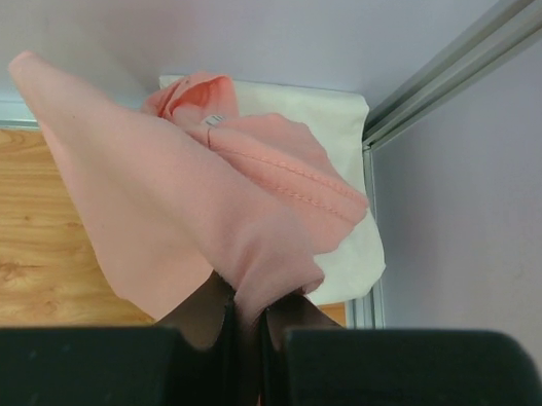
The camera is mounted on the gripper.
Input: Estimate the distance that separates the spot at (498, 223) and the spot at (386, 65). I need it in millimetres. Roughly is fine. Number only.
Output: 176
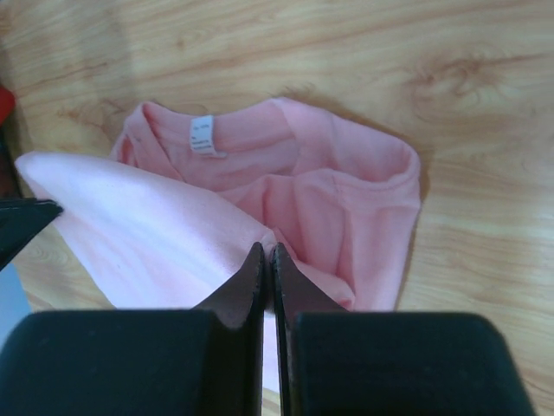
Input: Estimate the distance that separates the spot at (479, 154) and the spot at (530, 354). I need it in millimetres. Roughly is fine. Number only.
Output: 118
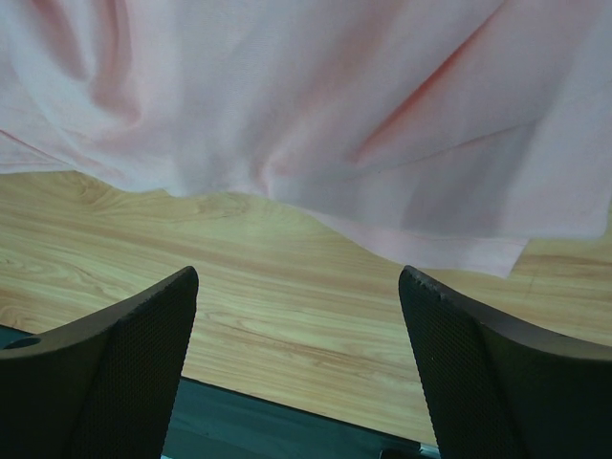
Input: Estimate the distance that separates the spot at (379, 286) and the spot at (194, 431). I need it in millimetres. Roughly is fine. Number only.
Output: 230
